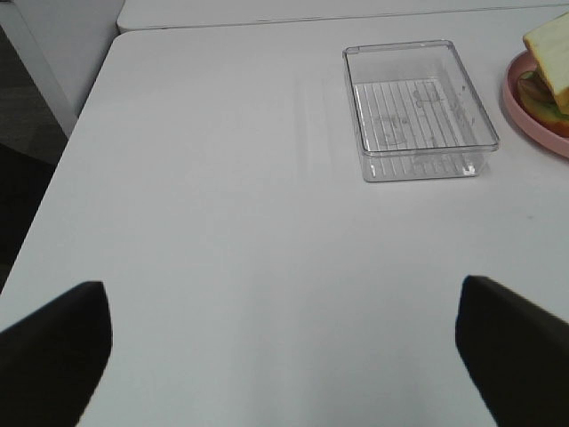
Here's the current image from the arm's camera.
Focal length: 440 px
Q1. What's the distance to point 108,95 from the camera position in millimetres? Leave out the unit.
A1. 592

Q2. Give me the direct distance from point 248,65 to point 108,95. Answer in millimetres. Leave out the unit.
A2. 194

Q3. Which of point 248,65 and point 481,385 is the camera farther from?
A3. point 248,65

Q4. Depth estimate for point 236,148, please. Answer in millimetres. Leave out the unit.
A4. 514

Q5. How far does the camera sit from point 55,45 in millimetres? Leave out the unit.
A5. 549

